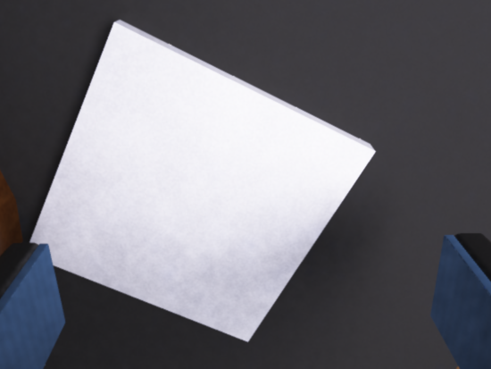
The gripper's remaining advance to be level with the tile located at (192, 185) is 0.03 m.
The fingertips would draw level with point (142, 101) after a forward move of 0.03 m.
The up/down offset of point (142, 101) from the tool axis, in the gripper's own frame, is 0.03 m up.
